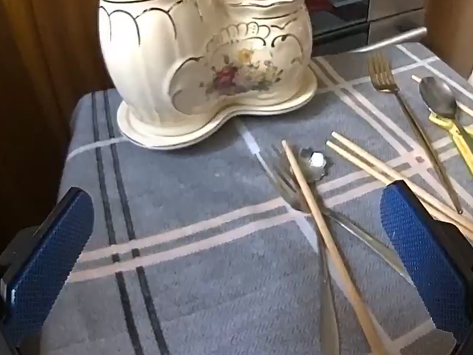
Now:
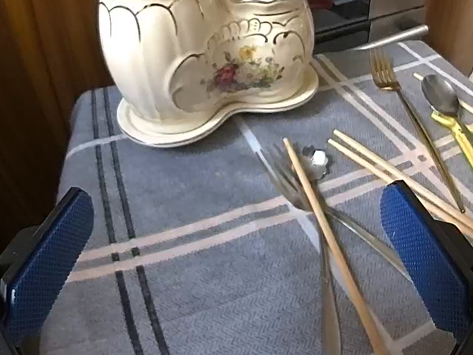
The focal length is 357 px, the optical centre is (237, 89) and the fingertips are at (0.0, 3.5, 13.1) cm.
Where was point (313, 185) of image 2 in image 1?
[311, 187]
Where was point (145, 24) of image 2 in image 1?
[144, 28]
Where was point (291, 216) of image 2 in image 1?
[289, 217]
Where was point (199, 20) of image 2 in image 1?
[198, 23]
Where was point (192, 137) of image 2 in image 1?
[191, 139]
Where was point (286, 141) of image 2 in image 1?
[285, 143]
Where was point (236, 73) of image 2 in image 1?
[235, 76]
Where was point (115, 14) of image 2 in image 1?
[114, 18]
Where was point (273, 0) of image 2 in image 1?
[271, 4]
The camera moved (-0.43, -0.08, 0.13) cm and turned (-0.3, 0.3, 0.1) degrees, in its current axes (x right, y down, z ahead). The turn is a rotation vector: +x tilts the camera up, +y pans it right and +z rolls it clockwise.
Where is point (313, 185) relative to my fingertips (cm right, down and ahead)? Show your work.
Same point in image 1: (311, 187)
Lens distortion: small
With the camera's turn undone = (311, 187) rotated by (0.3, -0.3, -0.1) degrees = (309, 185)
Shift in x = 309 - 313 = -4 px, too small to triangulate
Depth ≈ 25.2 cm
Right of the camera ≈ 5.6 cm
Down from the camera ≈ 7.1 cm
From the fingertips = (right, down, depth) - fingertips = (5.6, 7.1, 25.2) - (0.0, 3.5, 13.1) = (5.6, 3.6, 12.1) cm
Between the fingers? no
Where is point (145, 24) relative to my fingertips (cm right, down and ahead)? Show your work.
Same point in image 1: (144, 28)
Lens distortion: small
With the camera's turn undone = (144, 28) rotated by (0.3, -0.3, -0.1) degrees = (142, 26)
Shift in x = 142 - 145 = -3 px, too small to triangulate
Depth ≈ 21.6 cm
Right of the camera ≈ -5.8 cm
Down from the camera ≈ -4.1 cm
From the fingertips = (right, down, depth) - fingertips = (-5.8, -4.1, 21.6) - (0.0, 3.5, 13.1) = (-5.8, -7.6, 8.5) cm
Between the fingers? no
